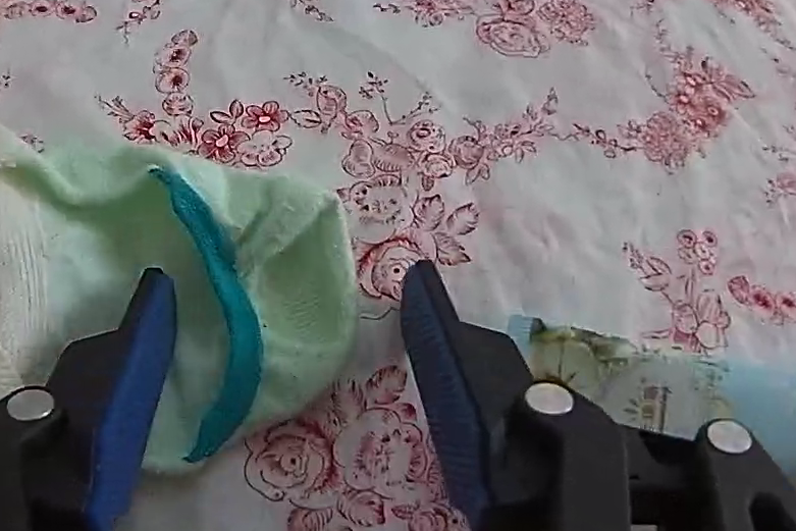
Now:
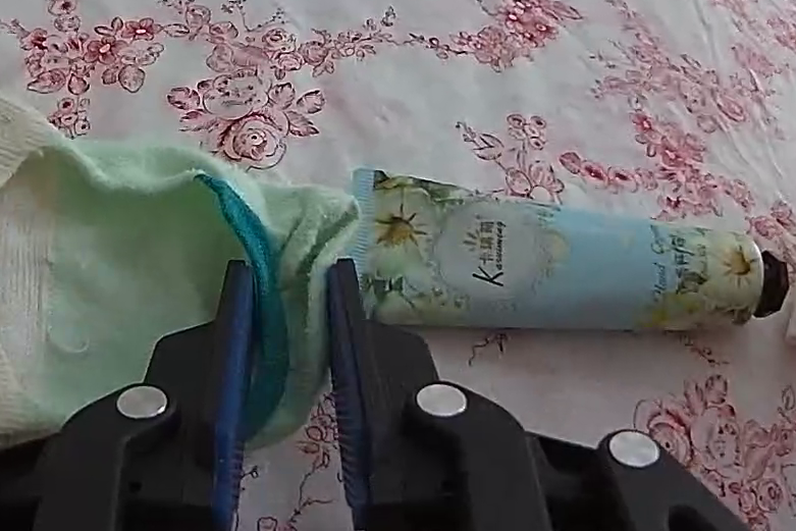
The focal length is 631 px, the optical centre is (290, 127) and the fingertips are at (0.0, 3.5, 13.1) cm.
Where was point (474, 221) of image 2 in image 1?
[638, 386]
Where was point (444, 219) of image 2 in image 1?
[607, 382]
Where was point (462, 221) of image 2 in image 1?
[625, 385]
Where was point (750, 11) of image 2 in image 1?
out of view
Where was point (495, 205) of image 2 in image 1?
[662, 365]
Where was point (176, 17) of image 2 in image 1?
[306, 101]
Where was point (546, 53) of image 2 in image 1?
[719, 146]
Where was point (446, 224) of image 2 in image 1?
[608, 388]
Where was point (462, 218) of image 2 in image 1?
[625, 382]
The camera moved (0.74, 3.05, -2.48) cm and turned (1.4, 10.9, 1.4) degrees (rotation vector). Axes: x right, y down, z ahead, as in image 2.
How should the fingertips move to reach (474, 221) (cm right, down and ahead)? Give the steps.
Match in image 1: (638, 386)
Lens distortion: too large to triangulate
Estimated depth ≈ 13.6 cm
Right of the camera ≈ 4.1 cm
Down from the camera ≈ 2.1 cm
From the fingertips = (right, down, depth) - fingertips = (4.1, 2.1, 13.6) - (0.0, 3.5, 13.1) = (4.1, -1.4, 0.5) cm
Between the fingers? maybe
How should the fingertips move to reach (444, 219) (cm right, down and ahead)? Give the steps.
Match in image 1: (607, 382)
Lens distortion: too large to triangulate
Estimated depth ≈ 13.7 cm
Right of the camera ≈ 3.5 cm
Down from the camera ≈ 2.1 cm
From the fingertips = (right, down, depth) - fingertips = (3.5, 2.1, 13.7) - (0.0, 3.5, 13.1) = (3.5, -1.4, 0.6) cm
Between the fingers? maybe
